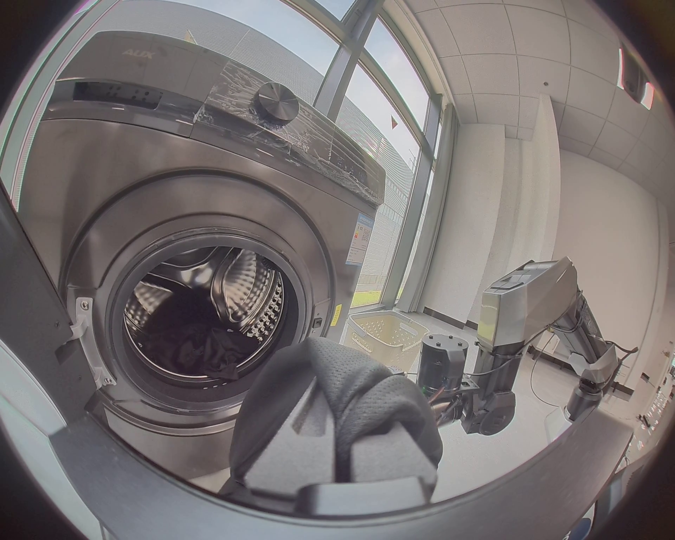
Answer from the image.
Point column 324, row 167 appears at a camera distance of 26 cm.
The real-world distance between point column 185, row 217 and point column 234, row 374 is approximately 32 cm.
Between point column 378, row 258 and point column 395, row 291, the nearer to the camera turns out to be point column 378, row 258.
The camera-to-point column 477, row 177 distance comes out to 184 cm.
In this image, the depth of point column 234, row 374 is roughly 32 cm.
